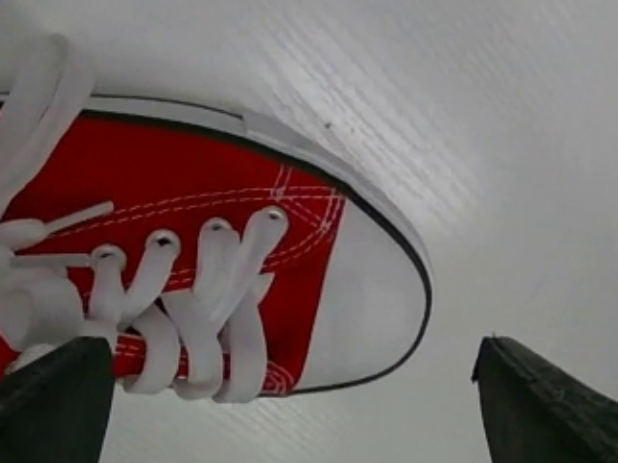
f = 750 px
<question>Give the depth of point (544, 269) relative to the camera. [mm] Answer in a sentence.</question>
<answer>The z-distance from the camera to point (544, 269) is 311 millimetres.</answer>
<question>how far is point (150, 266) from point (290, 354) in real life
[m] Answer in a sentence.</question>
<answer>From point (290, 354) to point (150, 266) it is 0.055 metres.</answer>
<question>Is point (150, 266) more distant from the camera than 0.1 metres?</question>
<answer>yep</answer>
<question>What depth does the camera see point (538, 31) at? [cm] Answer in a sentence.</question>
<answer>From where the picture was taken, point (538, 31) is about 27.3 centimetres away.</answer>
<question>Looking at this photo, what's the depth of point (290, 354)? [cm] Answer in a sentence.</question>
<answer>The estimated depth of point (290, 354) from the camera is 23.3 centimetres.</answer>
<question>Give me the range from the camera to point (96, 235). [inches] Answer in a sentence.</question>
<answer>Measured from the camera, point (96, 235) is 8.1 inches away.</answer>
